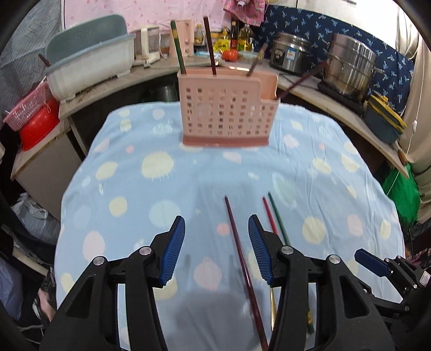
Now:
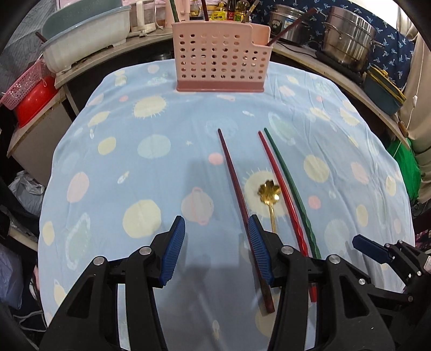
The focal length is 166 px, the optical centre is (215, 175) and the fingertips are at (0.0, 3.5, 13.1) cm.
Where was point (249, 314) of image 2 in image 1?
out of view
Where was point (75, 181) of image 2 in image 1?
[90, 239]
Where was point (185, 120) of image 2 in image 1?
[193, 185]
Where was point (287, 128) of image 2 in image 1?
[290, 190]
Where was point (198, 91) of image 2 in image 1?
[204, 146]
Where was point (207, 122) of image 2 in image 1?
[214, 188]
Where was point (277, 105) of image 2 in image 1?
[281, 163]
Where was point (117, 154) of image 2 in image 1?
[128, 218]
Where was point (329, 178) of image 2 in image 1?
[325, 238]
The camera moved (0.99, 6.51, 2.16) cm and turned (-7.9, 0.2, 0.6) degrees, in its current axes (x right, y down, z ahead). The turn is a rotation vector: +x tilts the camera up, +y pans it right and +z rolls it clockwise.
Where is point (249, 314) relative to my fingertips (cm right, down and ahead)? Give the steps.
Same point in image 1: out of view, so can't triangulate
Depth by eye ~ 11.2 cm
Right of the camera ~ 3.1 cm
Down from the camera ~ 13.0 cm
From the fingertips = (right, down, depth) - fingertips = (3.1, 13.0, 11.2) - (0.0, 3.5, 13.1) = (3.1, 9.5, -1.9) cm
Is that point where the fingertips would close? no
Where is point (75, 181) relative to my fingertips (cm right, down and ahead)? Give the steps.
Same point in image 1: (90, 239)
Lens distortion: too large to triangulate
Depth by eye ~ 17.6 cm
Right of the camera ~ -20.4 cm
Down from the camera ~ 1.0 cm
From the fingertips = (right, down, depth) - fingertips = (-20.4, 1.0, 17.6) - (0.0, 3.5, 13.1) = (-20.4, -2.5, 4.5) cm
Is that point where the fingertips would close? no
